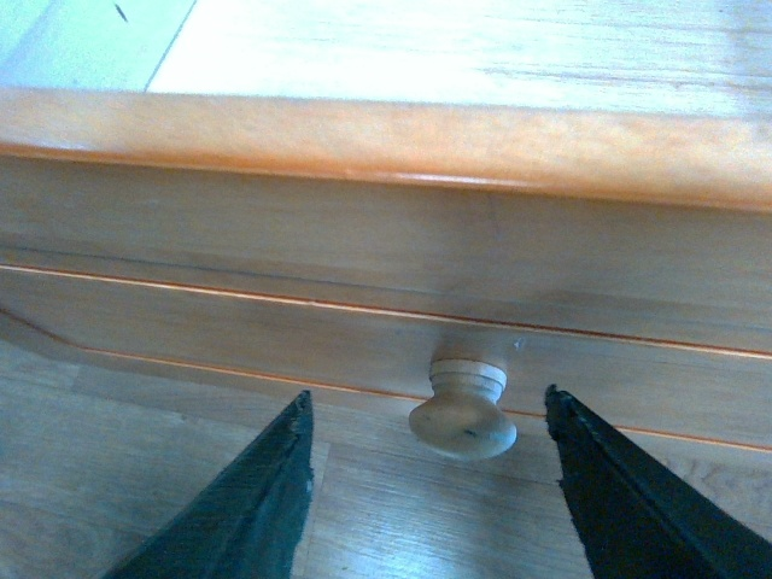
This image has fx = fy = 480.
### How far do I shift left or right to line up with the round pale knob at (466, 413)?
right 0.4 in

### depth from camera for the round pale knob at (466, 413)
4.1 in

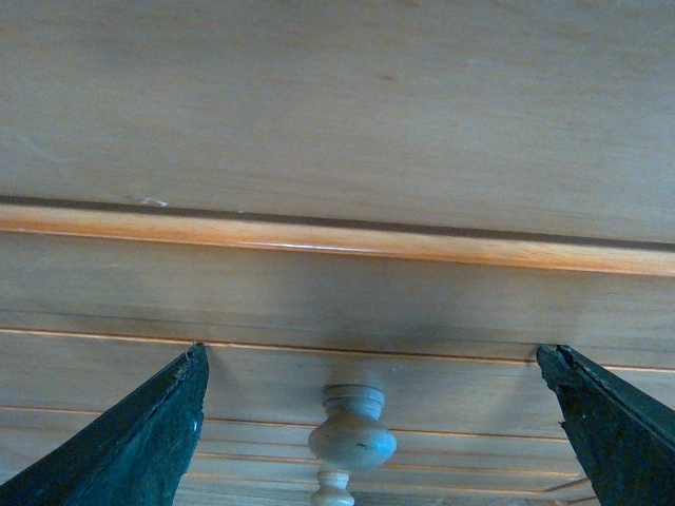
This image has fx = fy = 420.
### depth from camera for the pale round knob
4.4 in

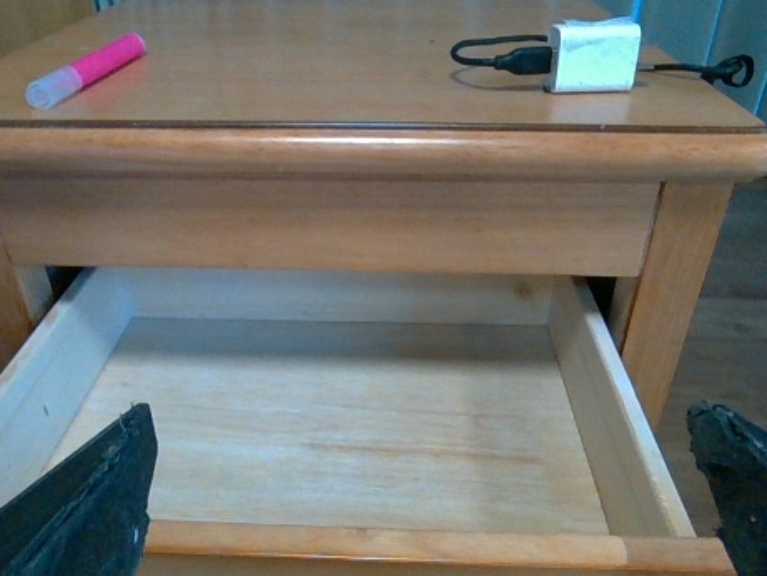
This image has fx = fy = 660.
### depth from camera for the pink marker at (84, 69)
15.8 in

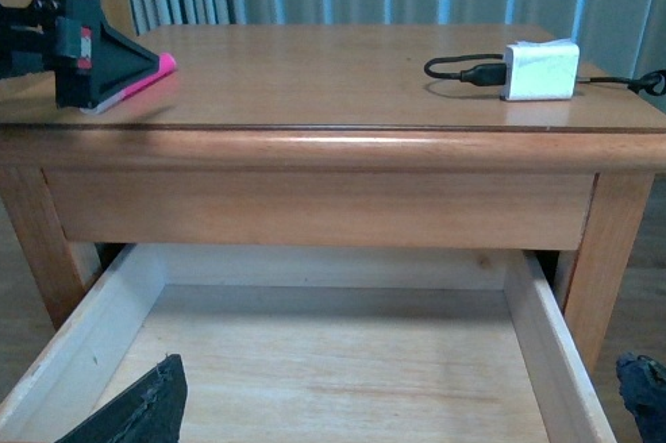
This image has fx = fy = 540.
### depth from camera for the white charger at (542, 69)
14.7 in

